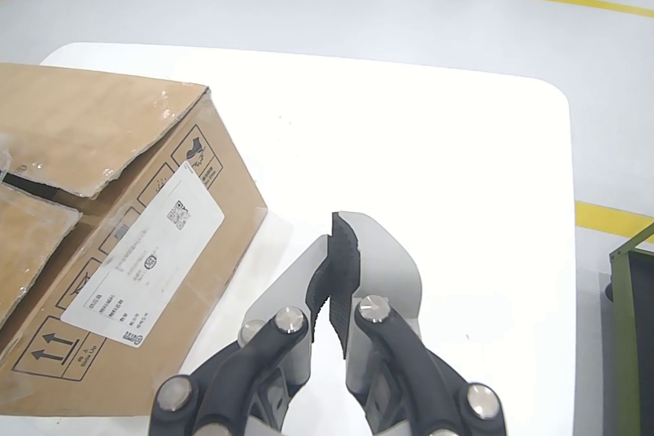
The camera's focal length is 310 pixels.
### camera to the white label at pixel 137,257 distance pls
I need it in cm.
Roughly 20.9 cm.

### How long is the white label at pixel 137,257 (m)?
About 0.124 m, I think.

